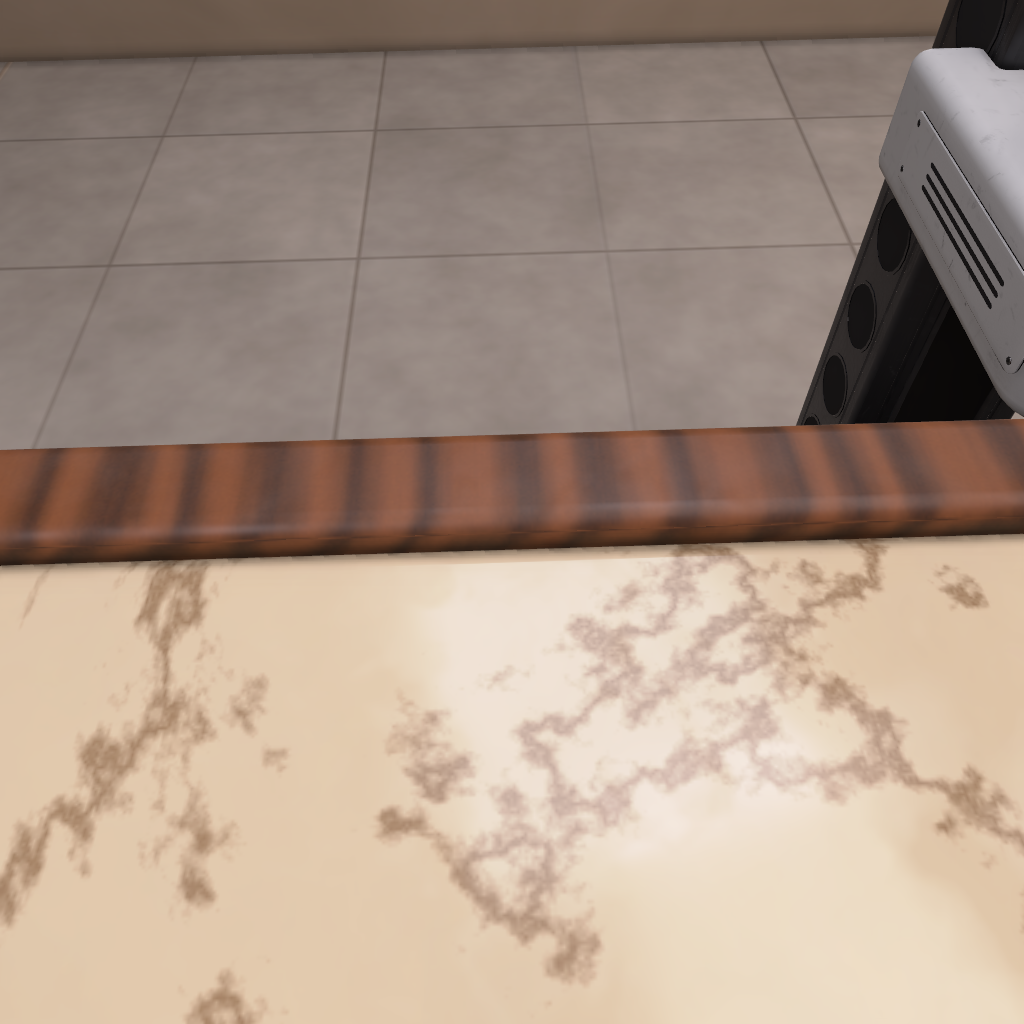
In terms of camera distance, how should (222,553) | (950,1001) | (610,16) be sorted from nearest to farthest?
(950,1001) → (222,553) → (610,16)

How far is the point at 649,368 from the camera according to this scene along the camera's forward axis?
1.530 m

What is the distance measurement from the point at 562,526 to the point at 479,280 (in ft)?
4.602

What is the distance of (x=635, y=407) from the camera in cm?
147.2

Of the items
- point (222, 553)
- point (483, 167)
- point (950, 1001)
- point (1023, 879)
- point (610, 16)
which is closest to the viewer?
point (950, 1001)

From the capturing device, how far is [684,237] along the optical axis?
5.788ft

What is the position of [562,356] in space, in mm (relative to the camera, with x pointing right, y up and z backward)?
(91, 281, -1552)

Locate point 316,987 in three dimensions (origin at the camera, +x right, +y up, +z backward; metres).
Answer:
(-0.061, -0.149, -0.268)

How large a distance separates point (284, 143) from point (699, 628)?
6.536 feet

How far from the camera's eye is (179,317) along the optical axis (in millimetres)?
1634

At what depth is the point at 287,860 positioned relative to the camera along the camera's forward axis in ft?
0.958

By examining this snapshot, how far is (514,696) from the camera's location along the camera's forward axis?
0.327 metres

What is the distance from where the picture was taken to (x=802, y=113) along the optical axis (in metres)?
2.057

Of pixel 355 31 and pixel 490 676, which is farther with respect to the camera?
pixel 355 31

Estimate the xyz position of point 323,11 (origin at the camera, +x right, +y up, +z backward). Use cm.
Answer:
(-48.3, 128.3, -220.1)

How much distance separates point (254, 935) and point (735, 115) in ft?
7.134

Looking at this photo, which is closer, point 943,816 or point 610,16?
point 943,816

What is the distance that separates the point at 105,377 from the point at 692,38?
174.4 centimetres

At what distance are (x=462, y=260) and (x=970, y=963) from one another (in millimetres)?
1615

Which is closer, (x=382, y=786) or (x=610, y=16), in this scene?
(x=382, y=786)

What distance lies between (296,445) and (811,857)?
10.56 inches

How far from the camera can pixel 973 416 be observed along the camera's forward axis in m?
0.828

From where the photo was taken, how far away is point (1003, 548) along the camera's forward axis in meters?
0.366
